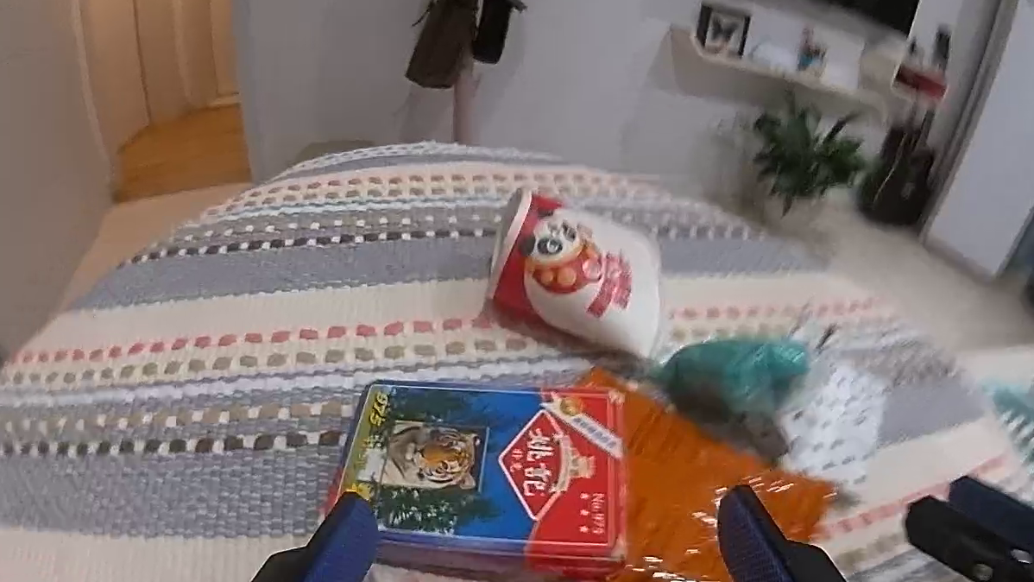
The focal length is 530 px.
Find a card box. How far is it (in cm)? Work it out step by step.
Position in the image: (488, 471)
Endpoints: (339, 473), (626, 484)
Size in the image = sqrt((626 - 339)^2 + (484 - 473)^2) = 287 px
Physical size ≈ 8.7 cm
Depth = focal length * physical size / size in the image = 530 * 8.7 / 287 = 16.1 cm
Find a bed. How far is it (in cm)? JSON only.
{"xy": [143, 393], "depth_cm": 18.2}
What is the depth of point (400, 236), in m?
0.273
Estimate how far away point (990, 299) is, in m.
1.863
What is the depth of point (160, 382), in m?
0.188
